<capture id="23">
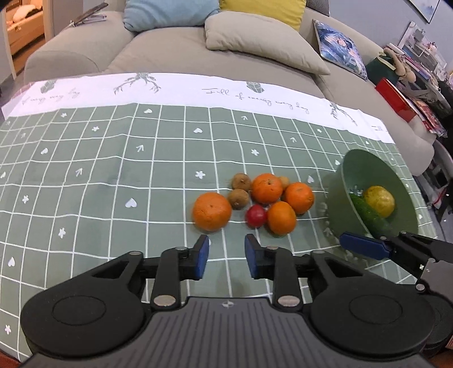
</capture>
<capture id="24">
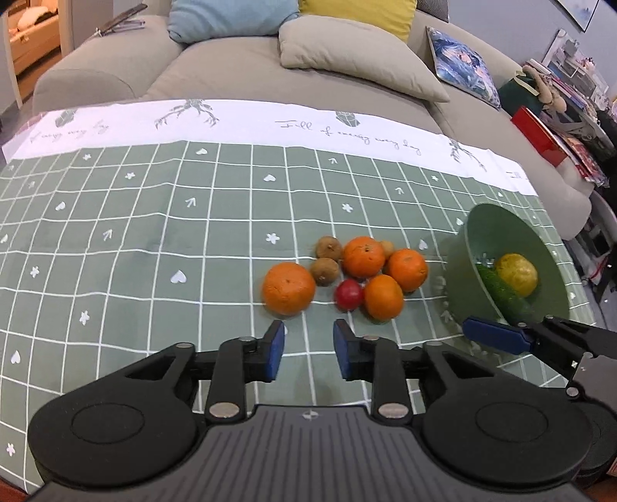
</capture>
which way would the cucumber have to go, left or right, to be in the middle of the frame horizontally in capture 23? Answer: Left
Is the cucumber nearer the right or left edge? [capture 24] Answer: Right
